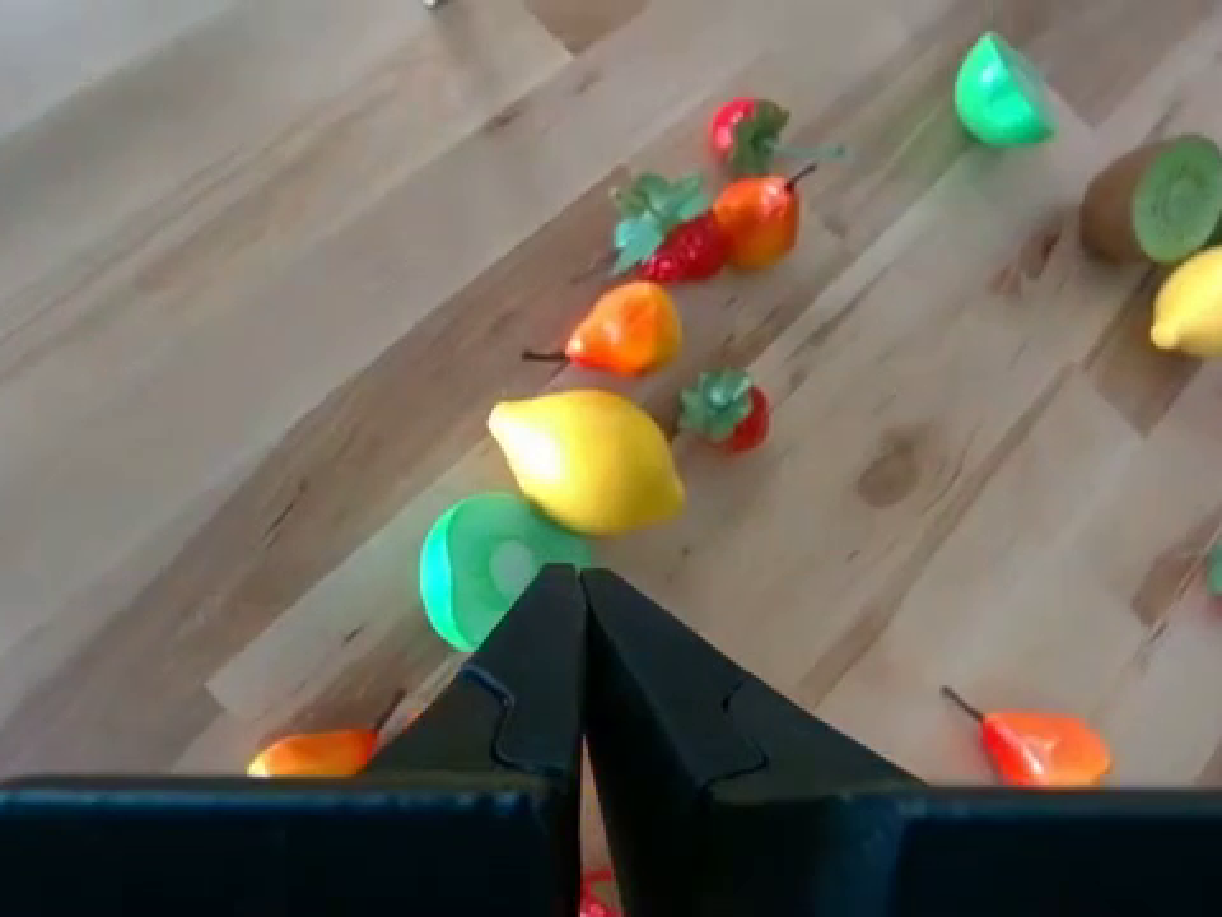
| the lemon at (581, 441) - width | 4.6 centimeters |
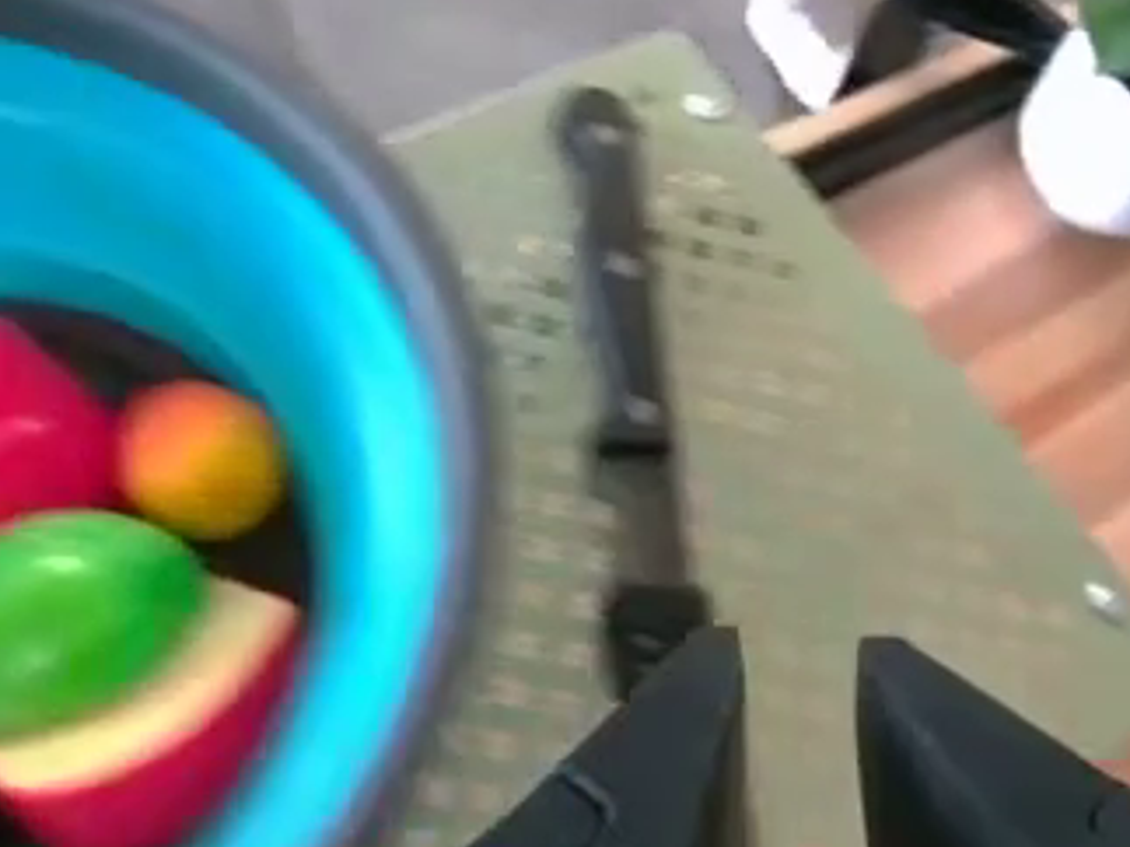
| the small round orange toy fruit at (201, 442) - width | 3.0 centimeters |
